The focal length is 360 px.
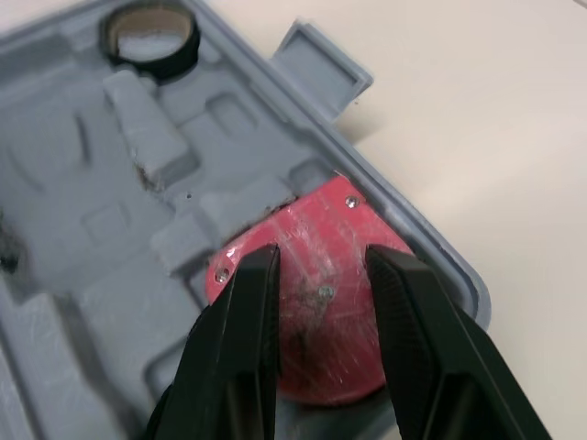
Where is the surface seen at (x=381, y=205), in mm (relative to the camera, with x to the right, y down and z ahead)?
(27, -5, 113)

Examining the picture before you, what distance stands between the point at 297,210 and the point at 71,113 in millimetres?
104

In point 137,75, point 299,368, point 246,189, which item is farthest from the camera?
point 137,75

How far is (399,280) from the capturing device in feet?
0.25

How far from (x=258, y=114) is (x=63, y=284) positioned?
87 millimetres

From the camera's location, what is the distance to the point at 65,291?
0.11 metres

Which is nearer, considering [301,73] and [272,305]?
[272,305]

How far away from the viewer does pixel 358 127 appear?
0.479 feet

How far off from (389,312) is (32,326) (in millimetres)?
100

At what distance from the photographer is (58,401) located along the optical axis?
0.311 feet

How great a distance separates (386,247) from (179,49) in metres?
0.12

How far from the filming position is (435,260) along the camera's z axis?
10.5 cm

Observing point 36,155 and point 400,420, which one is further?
point 36,155

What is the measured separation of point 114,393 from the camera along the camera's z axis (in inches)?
3.84

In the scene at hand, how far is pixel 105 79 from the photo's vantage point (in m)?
0.14

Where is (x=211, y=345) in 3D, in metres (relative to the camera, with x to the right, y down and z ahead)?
(-0.015, 0.022, 0.064)

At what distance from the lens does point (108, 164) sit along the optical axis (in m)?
0.13

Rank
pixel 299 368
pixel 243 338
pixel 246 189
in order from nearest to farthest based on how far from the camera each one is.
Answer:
1. pixel 243 338
2. pixel 299 368
3. pixel 246 189

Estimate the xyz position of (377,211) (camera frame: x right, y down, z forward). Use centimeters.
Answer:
(2.6, -0.3, 11.4)

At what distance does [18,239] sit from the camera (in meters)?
0.12

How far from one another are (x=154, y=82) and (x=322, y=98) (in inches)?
2.79

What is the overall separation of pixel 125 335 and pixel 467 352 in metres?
0.09

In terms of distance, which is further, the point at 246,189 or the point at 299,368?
the point at 246,189
